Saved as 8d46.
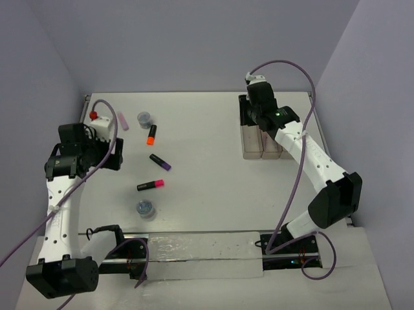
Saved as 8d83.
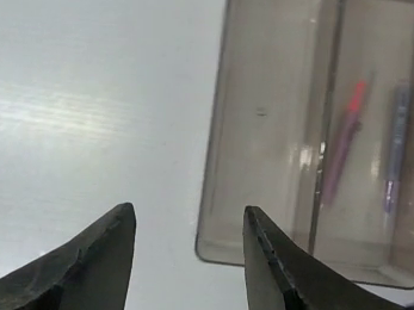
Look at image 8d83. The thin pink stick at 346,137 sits 26.2 cm from the gripper's fingertips.
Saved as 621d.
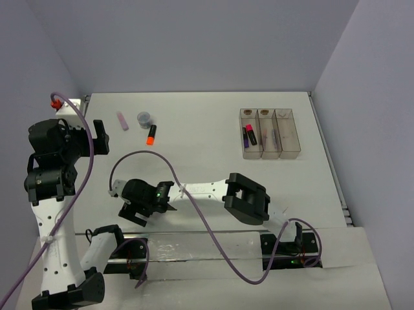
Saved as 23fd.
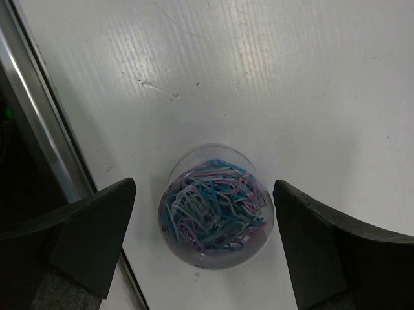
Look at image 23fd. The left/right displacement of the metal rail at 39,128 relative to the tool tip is 10.6 cm to the left.
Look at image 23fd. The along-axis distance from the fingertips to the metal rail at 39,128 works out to 3.3 cm.
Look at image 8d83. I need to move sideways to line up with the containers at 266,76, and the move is 5.4 cm to the right.
